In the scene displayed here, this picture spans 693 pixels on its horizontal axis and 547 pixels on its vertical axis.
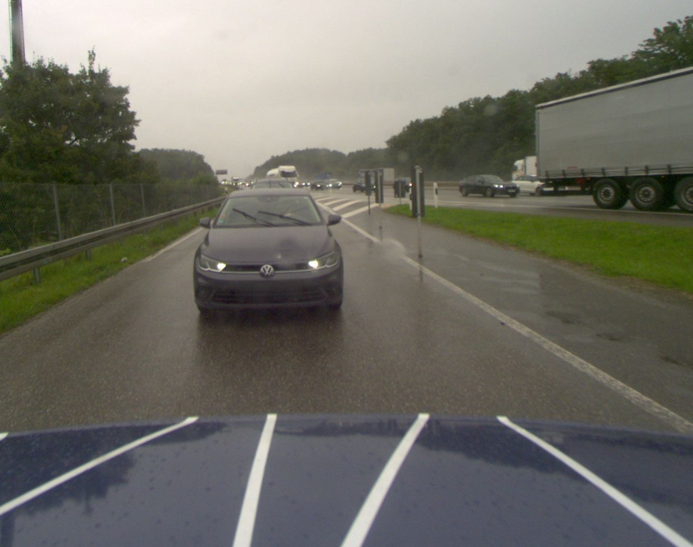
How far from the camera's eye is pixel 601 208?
55.8 feet

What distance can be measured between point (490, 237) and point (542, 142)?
9.44 m

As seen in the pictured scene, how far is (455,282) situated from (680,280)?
3.08 meters

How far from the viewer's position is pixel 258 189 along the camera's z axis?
16.3m

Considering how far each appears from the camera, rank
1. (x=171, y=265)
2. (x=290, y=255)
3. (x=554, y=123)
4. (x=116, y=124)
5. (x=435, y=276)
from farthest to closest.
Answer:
(x=554, y=123) > (x=116, y=124) > (x=171, y=265) > (x=435, y=276) > (x=290, y=255)

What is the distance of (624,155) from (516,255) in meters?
8.53

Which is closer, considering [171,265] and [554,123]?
[171,265]

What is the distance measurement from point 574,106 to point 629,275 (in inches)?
457

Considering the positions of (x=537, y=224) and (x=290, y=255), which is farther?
(x=537, y=224)

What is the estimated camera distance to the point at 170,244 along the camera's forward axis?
12.4 meters

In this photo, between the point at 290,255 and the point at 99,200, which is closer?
the point at 290,255

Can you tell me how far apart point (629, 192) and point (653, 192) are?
0.75 m

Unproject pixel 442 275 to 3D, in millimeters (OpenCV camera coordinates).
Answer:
(1518, -25, 8082)

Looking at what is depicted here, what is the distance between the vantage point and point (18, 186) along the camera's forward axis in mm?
11955

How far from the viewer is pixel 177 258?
986 cm

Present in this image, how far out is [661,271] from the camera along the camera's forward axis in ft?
26.7

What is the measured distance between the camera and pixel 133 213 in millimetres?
14802

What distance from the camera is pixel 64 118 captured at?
13.5m

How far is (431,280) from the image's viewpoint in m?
7.67

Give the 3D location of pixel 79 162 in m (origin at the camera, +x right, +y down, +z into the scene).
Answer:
(-9.25, -3.71, 13.83)

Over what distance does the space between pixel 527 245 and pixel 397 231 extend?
14.2ft

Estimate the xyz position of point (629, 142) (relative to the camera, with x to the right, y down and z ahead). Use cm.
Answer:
(860, -420, 1514)

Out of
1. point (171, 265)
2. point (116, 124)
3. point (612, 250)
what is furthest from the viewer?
point (116, 124)
